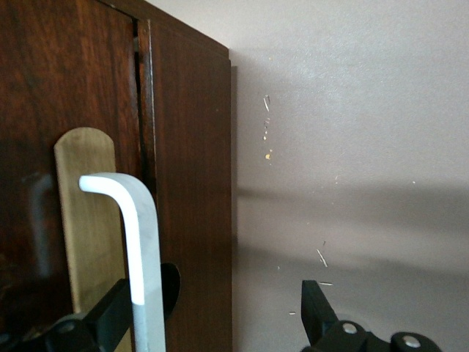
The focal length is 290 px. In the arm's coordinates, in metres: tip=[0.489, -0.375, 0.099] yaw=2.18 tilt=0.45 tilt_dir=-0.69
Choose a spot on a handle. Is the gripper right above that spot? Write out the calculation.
Handle: at (139, 249)
Going straight down, the gripper lands at: (275, 223)
Gap right in the picture ~ -0.012 m
Gap up in the picture ~ 0.041 m, after correcting for the viewing angle (in raw pixels, the point is below the landing spot)
Picture right, in the arm's axes = (cos(yaw), sin(yaw)) = (cos(2.18), sin(2.18)) = (-0.572, 0.820)
Picture up, in the arm's axes = (-sin(yaw), cos(yaw)) = (-0.820, -0.572)
Move = gap right * picture right + gap up * picture up = -0.012 * (-0.572, 0.820) + 0.041 * (-0.820, -0.572) = (-0.027, -0.033) m
Goal = tip + move = (0.489, -0.375) + (-0.027, -0.033) = (0.462, -0.408) m
Distance to move = sqrt((-0.027)**2 + (-0.033)**2) = 0.043 m
Lined up (within 0.02 m)? 0.043 >= 0.02, so no
